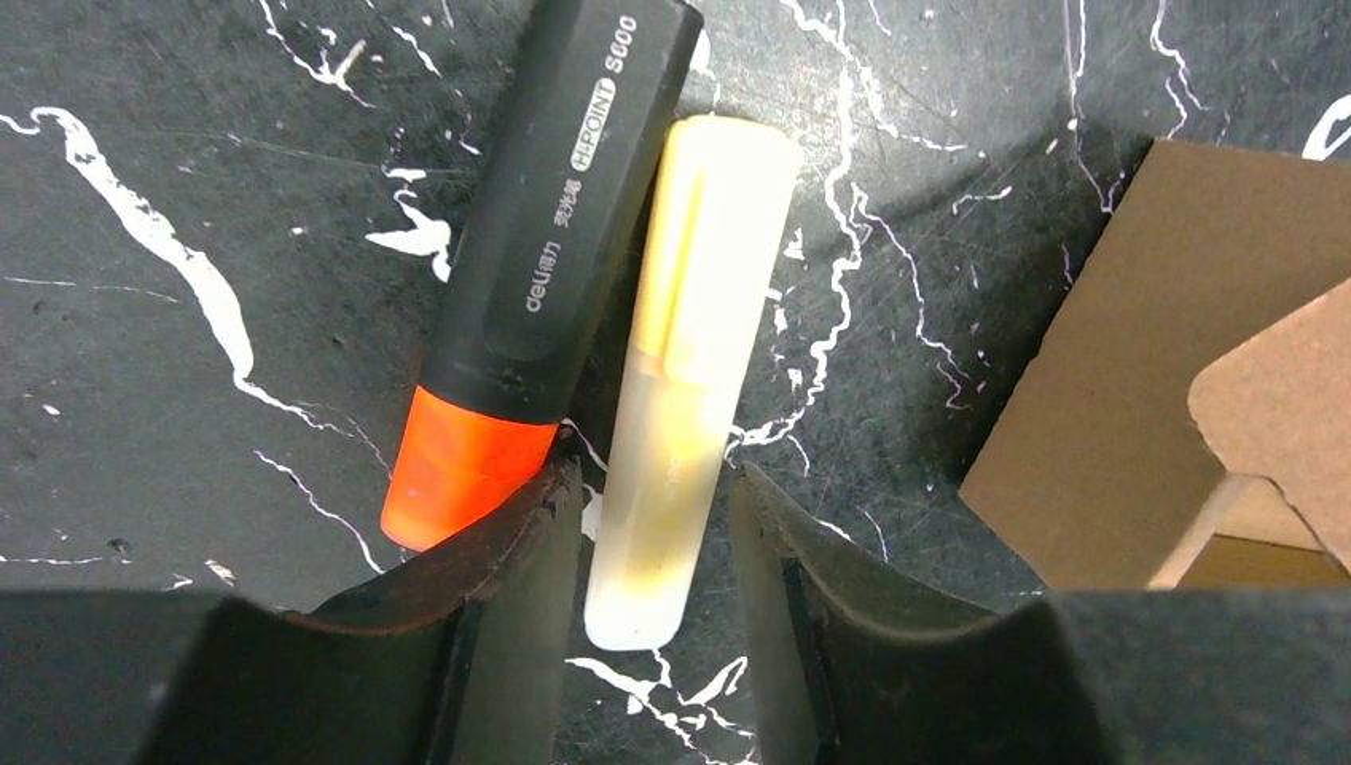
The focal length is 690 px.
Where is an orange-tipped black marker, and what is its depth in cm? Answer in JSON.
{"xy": [542, 255], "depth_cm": 11.2}
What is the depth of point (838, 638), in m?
0.060
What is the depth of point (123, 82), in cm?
10.1
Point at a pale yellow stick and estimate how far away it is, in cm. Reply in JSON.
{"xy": [685, 351], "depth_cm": 12.4}
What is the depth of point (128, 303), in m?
0.115
